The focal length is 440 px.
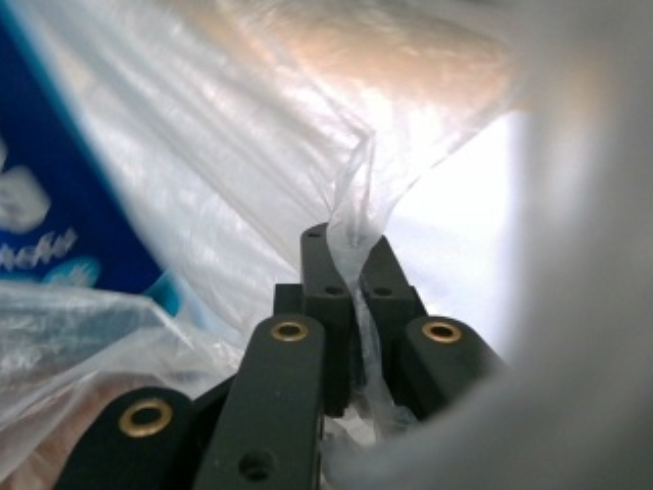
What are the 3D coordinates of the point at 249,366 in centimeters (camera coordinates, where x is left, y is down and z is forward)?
(1.1, 1.7, 6.2)

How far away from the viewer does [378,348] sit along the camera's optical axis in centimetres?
7.8

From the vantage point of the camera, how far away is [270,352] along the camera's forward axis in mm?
66

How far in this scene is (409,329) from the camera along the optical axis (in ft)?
0.239

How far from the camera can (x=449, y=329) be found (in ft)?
0.241

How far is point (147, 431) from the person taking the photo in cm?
5.3

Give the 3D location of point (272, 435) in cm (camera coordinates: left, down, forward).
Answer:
(0.6, 2.2, 5.1)

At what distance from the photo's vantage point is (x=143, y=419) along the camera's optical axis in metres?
0.056

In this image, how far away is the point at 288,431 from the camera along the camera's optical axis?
5.2 centimetres

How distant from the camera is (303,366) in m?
0.063

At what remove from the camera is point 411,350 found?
2.75 inches
